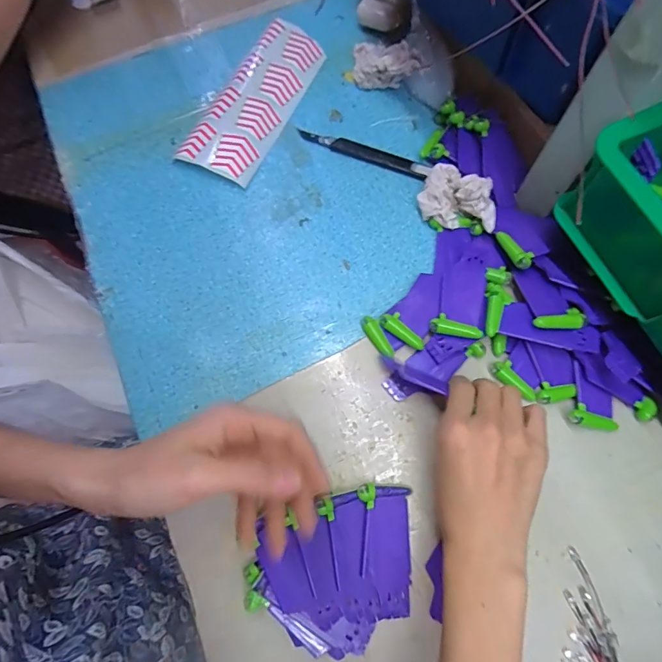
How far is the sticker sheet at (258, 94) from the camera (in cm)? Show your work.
Edge pixels: (300, 28), (210, 172)
Real size: about 18.7 cm
Apparent size = sqrt((300 - 210)^2 + (172 - 28)^2) = 170 px
Focal length: about 410 px
Distance from the camera = focal length * real size / apparent size = 410 * 18.7 / 170 = 45.1 cm
